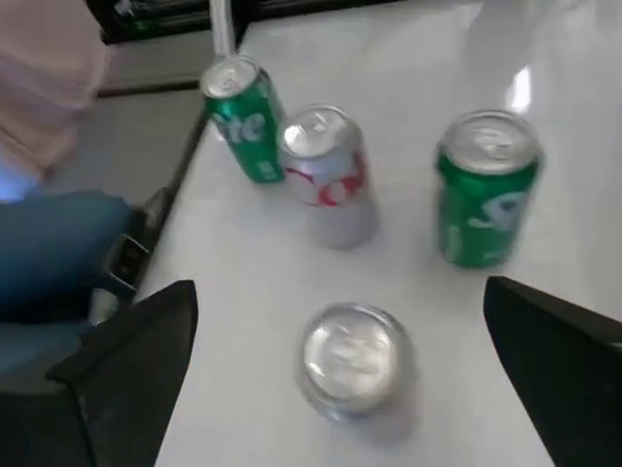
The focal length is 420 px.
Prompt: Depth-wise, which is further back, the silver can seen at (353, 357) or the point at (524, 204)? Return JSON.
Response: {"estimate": "point at (524, 204)"}

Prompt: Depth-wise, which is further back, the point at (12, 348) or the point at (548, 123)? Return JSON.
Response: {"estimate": "point at (12, 348)"}

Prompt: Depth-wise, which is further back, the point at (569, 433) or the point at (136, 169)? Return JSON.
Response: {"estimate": "point at (136, 169)"}

